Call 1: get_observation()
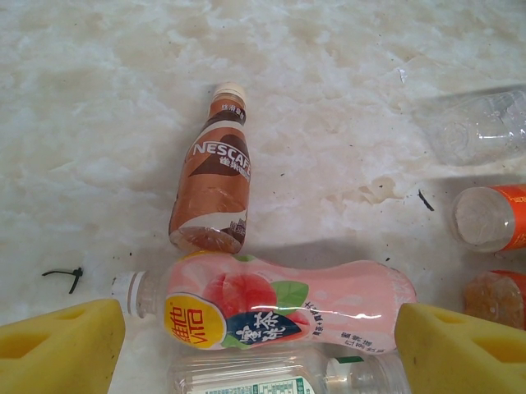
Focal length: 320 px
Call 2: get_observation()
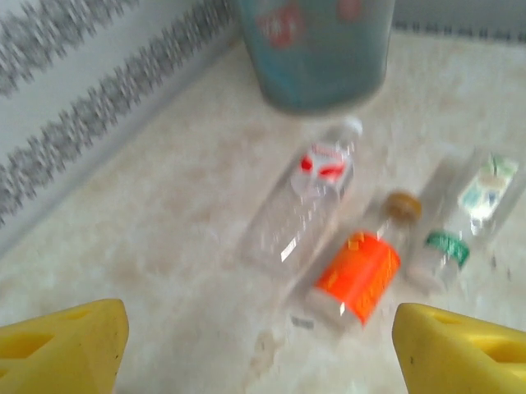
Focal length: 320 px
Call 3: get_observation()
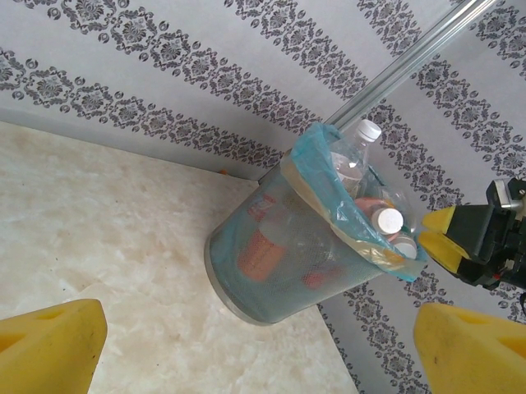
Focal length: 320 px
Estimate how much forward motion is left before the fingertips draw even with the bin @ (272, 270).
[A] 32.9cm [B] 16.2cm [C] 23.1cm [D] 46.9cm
[A]
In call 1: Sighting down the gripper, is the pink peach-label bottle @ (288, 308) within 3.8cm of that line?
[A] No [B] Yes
[A]
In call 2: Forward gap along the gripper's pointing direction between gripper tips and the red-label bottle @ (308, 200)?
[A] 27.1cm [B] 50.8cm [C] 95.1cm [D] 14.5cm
[A]
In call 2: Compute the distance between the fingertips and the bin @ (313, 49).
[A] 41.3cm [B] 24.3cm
[A]
